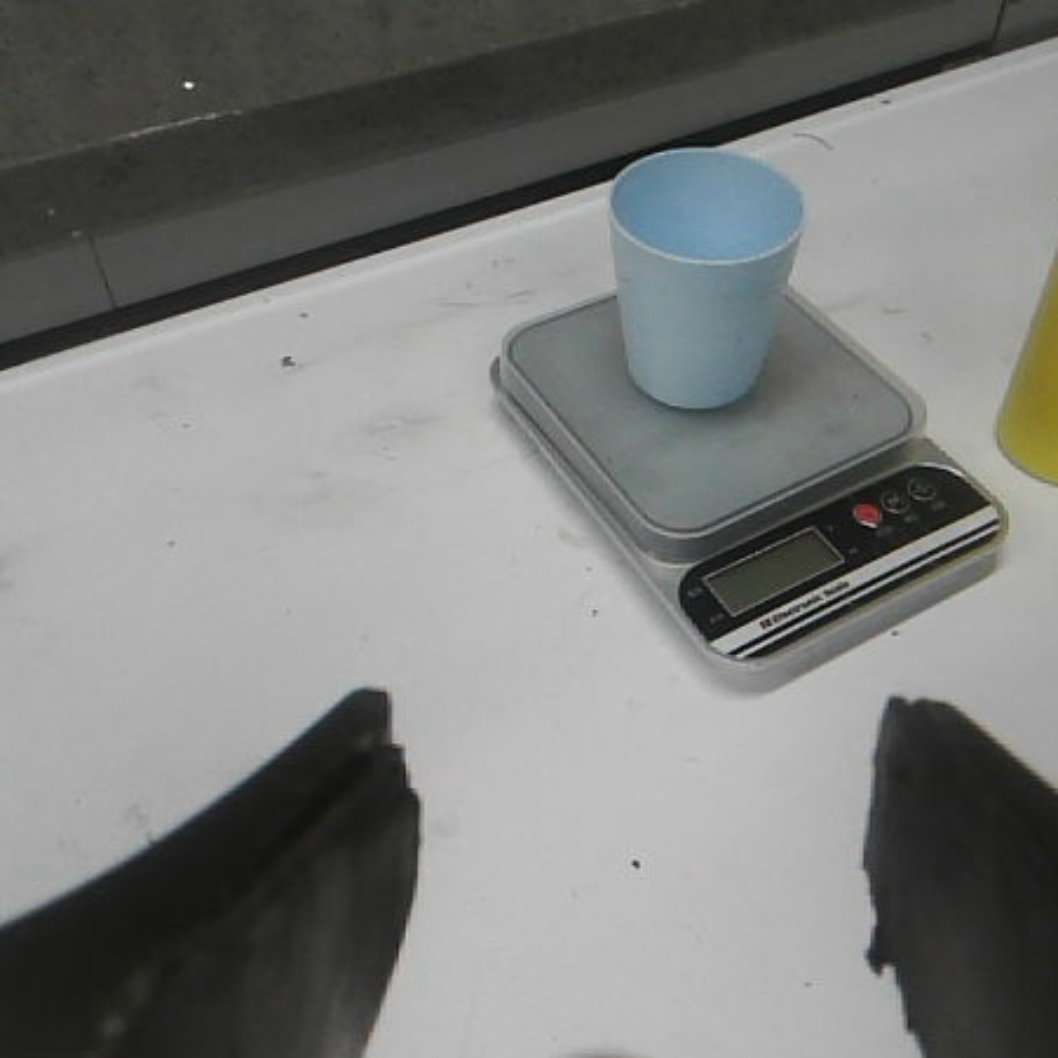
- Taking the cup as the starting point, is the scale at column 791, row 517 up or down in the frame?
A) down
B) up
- A) down
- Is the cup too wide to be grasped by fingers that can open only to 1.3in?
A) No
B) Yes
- B) Yes
